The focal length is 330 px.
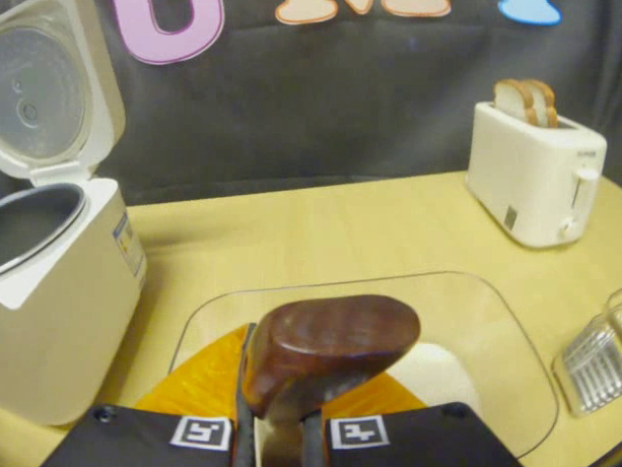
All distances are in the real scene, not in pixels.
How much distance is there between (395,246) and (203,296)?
0.824ft

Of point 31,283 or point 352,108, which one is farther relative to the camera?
point 352,108

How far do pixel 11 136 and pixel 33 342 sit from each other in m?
0.31

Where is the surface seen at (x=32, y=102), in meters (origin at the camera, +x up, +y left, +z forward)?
(0.157, 0.308, 0.228)

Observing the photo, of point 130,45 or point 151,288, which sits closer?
point 151,288

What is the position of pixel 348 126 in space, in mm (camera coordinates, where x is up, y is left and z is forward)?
(240, -79, 610)

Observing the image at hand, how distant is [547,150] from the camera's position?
0.29 meters

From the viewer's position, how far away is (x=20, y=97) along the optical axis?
0.22 m

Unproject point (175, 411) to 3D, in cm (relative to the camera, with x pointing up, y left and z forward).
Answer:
(-6.1, 3.8, 7.6)

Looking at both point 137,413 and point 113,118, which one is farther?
point 113,118

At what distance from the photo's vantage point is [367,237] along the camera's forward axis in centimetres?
44.2

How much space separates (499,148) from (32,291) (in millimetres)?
533

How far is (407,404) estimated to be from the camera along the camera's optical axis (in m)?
0.09

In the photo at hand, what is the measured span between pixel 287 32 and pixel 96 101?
0.41 meters

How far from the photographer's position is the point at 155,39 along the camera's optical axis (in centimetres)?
47.3

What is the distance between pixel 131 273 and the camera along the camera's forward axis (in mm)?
287

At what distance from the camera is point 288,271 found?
0.39 meters

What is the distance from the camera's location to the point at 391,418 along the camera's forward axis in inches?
2.85

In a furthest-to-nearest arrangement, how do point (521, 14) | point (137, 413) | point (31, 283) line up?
point (521, 14) → point (31, 283) → point (137, 413)

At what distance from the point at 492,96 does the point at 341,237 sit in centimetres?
48.2

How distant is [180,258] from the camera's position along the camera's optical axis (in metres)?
0.42

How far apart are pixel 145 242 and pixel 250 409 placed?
1.490 ft

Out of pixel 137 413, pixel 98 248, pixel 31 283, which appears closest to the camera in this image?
pixel 137 413
